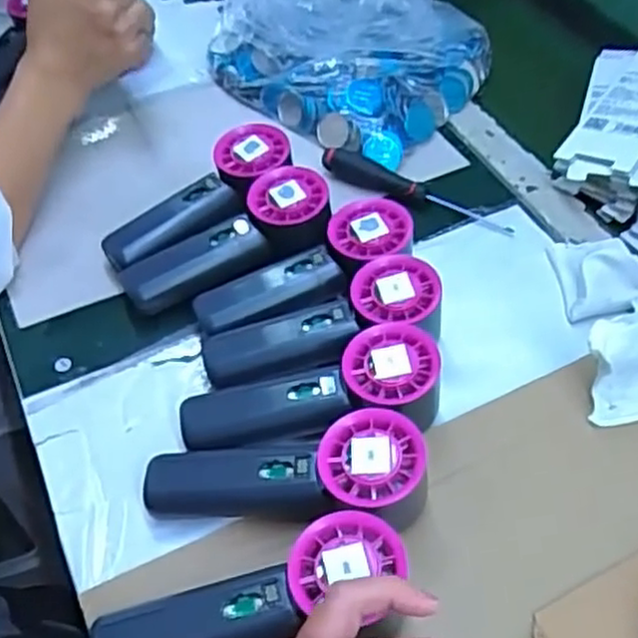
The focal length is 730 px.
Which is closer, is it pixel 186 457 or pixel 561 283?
pixel 186 457

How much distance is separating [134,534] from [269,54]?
1.485 feet

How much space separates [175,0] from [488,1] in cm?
39.1

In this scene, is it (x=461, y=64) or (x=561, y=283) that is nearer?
(x=561, y=283)

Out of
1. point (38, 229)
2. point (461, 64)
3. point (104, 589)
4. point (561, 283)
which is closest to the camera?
point (104, 589)

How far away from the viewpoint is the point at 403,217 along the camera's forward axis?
0.501 metres

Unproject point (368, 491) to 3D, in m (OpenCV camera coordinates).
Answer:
(0.026, 0.090, 0.373)

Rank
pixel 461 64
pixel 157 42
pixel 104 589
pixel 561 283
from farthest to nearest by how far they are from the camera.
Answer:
pixel 157 42 > pixel 461 64 > pixel 561 283 > pixel 104 589

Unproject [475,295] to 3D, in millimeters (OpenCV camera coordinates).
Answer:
(115, -17, 533)

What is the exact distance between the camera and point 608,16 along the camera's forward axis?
934mm

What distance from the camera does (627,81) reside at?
0.642 meters

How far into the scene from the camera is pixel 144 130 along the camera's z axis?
67.2 cm

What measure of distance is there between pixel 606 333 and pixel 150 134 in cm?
43.6

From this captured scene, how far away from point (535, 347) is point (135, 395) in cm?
27.0

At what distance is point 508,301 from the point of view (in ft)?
1.715

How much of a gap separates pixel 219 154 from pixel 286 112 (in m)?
0.126

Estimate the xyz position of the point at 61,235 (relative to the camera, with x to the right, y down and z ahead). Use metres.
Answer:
(-0.203, -0.065, 0.591)

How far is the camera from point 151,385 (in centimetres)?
48.0

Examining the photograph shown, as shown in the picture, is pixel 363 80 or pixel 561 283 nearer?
pixel 561 283

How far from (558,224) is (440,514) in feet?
0.907

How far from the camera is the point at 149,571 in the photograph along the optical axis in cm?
39.8

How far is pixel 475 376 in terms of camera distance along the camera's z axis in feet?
1.588

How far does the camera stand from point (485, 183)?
610 mm
